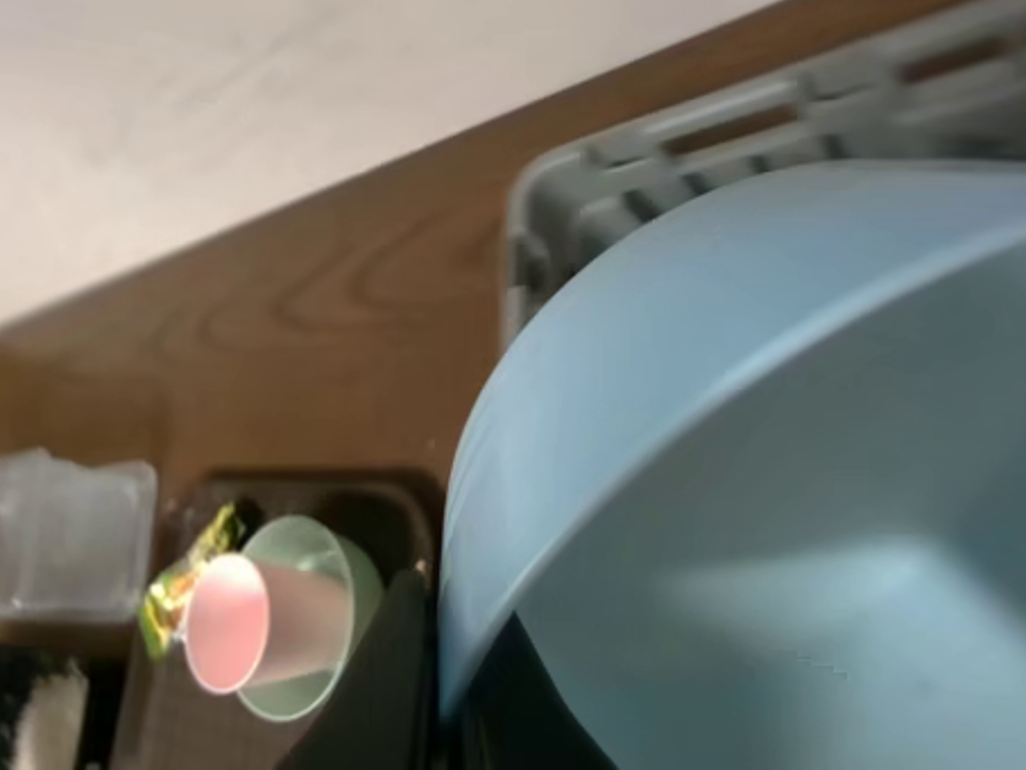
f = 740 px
In reality, the pink cup is 6.3 centimeters wide.
The length of the pink cup is about 10.0 centimeters.
In camera coordinates, the pink cup has a depth of 40.5 centimeters.
